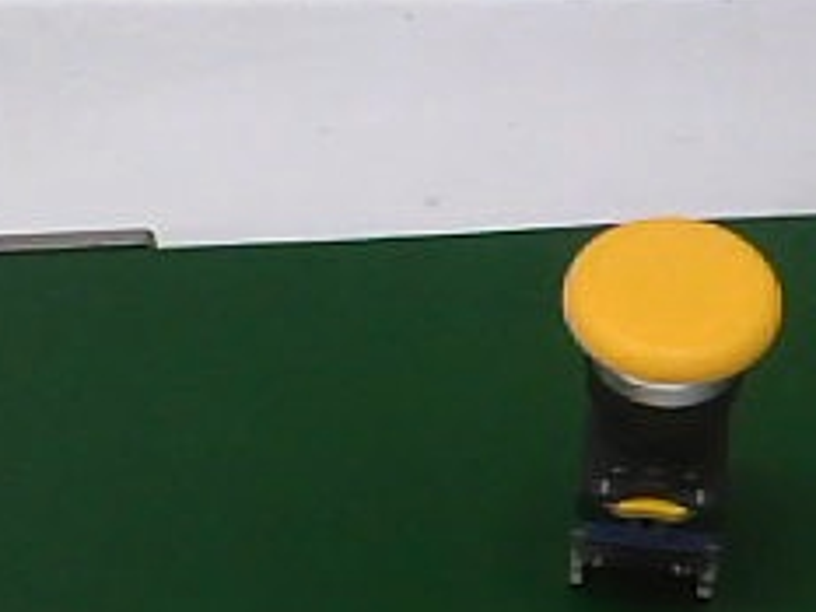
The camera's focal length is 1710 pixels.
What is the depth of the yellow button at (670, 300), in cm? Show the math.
Physical span ≈ 3.6 cm
Edges: (565, 300), (779, 300)
Span in the image = 779 − 565 = 214 px
Distance from the camera = focal length × physical span ÷ span in the image = 1710 × 3.6 ÷ 214 = 28.8 cm
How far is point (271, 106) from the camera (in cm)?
54.9
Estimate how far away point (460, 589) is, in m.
0.349
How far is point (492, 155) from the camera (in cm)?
53.4
